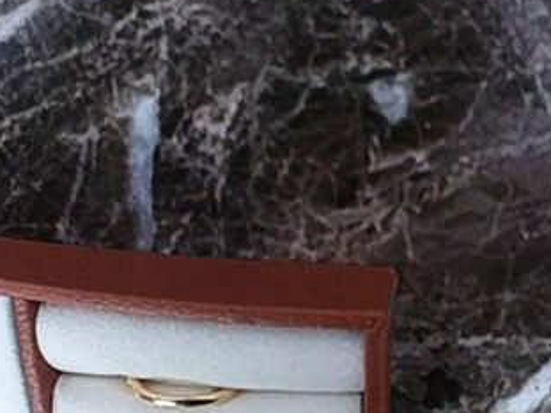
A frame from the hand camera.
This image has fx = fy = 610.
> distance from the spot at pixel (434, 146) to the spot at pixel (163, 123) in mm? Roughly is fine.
Roughly 49 mm.
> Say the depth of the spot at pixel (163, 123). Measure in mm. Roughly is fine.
Roughly 111 mm.
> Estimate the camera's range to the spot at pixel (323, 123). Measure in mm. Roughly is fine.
Roughly 104 mm.
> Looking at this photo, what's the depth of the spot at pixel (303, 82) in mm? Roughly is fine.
Roughly 103 mm.
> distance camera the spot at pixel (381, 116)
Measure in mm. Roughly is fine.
Roughly 101 mm.
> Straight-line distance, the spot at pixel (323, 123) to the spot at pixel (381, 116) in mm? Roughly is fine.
Roughly 10 mm.
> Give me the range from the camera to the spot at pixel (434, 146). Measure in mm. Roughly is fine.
Roughly 100 mm.
